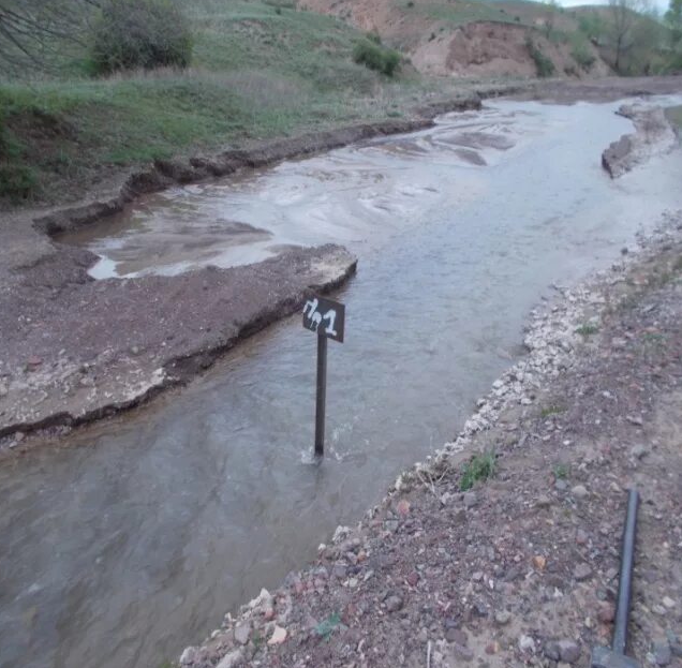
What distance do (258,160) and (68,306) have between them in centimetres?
1134

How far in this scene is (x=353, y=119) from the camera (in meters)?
24.9

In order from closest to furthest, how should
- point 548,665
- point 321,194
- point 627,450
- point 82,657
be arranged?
point 548,665, point 82,657, point 627,450, point 321,194

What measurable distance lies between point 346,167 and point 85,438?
47.3 ft

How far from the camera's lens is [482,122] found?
94.6ft

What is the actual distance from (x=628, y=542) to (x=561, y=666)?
1044 mm

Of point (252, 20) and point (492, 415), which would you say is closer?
point (492, 415)

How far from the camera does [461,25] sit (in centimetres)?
5248

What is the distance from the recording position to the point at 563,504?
432 centimetres

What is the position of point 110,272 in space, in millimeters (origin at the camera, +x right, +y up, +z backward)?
(-4117, 1094, -10649)

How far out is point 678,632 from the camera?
132 inches

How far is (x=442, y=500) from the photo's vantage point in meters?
4.81

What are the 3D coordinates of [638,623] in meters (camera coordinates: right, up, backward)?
(1.70, -1.65, -3.41)

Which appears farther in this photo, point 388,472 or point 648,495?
point 388,472

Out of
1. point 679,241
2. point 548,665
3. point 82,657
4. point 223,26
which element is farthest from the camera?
point 223,26

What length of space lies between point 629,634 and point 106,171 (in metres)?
15.1

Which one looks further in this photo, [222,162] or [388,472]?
[222,162]

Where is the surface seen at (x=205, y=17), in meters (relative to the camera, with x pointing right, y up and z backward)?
(-7.98, 18.61, -35.03)

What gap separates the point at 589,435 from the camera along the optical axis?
17.2 feet

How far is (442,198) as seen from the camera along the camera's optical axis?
16448 mm

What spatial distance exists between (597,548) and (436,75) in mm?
50104

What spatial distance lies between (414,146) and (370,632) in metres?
21.4

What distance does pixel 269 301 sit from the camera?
9.11 metres
